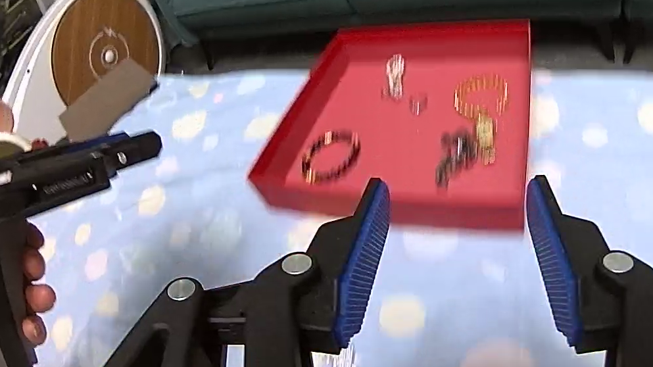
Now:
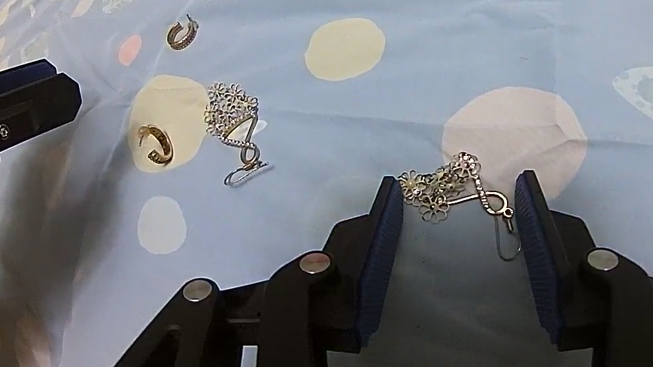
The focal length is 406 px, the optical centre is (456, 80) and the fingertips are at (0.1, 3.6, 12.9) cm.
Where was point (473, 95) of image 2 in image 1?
[477, 343]
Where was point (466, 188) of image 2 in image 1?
out of view
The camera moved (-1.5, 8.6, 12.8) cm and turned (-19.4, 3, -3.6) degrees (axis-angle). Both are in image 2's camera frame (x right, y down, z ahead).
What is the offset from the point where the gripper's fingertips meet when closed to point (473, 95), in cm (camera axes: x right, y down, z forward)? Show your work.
Match in image 1: (477, 343)
Lens distortion: too large to triangulate
Depth ~ 14.5 cm
Right of the camera = (x - centre x) * depth / focal length = (473 - 456) * 14.5 / 406 = 0.6 cm
Down from the camera = (y - centre y) * depth / focal length = (95 - 80) * 14.5 / 406 = 0.5 cm
Offset = (right, down, depth) - fingertips = (0.6, 0.5, 14.5) - (0.1, 3.6, 12.9) = (0.5, -3.1, 1.6) cm
Between the fingers? no
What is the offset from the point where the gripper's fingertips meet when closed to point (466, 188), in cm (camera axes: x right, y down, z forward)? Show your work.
Match in image 1: out of view, so can't triangulate
Depth ~ 12.6 cm
Right of the camera = (x - centre x) * depth / focal length = (466 - 456) * 12.6 / 406 = 0.3 cm
Down from the camera = (y - centre y) * depth / focal length = (188 - 80) * 12.6 / 406 = 3.4 cm
Offset = (right, down, depth) - fingertips = (0.3, 3.4, 12.6) - (0.1, 3.6, 12.9) = (0.2, -0.2, -0.3) cm
Between the fingers? yes
